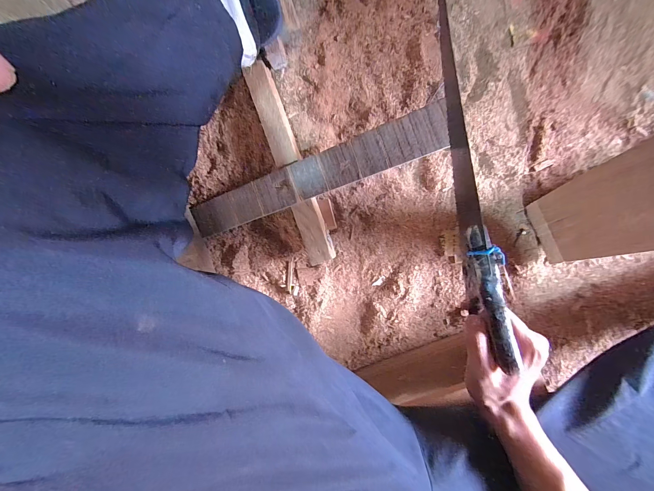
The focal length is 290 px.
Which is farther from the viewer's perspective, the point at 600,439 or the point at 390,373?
the point at 390,373

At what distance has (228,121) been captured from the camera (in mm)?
512

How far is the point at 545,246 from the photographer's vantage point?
47.3 centimetres

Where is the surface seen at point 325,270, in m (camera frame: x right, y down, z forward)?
(-0.002, 0.047, 0.545)

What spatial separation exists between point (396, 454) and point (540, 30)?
2.058 ft

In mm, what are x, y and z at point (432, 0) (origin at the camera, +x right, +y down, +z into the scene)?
(170, -397, 465)

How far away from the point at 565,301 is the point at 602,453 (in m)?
0.25

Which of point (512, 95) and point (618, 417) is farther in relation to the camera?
point (512, 95)

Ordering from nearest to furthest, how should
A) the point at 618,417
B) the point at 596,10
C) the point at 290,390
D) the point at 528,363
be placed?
the point at 290,390
the point at 528,363
the point at 618,417
the point at 596,10

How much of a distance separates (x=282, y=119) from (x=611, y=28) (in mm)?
535

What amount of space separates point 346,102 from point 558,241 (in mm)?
404

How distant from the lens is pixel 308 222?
48.1 cm

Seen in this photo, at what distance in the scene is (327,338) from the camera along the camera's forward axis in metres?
0.56

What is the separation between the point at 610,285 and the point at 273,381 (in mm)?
592

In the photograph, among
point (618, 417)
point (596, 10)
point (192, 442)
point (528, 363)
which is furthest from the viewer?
point (596, 10)

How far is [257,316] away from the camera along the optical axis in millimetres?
227

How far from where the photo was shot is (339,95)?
0.50 metres

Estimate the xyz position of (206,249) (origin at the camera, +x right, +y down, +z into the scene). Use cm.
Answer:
(-22.7, 0.7, 53.9)

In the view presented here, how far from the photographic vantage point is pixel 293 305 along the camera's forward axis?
56.1 cm

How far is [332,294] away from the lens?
555 millimetres

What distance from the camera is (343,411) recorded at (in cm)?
25.3

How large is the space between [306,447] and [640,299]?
0.62m

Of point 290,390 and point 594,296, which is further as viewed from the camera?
point 594,296
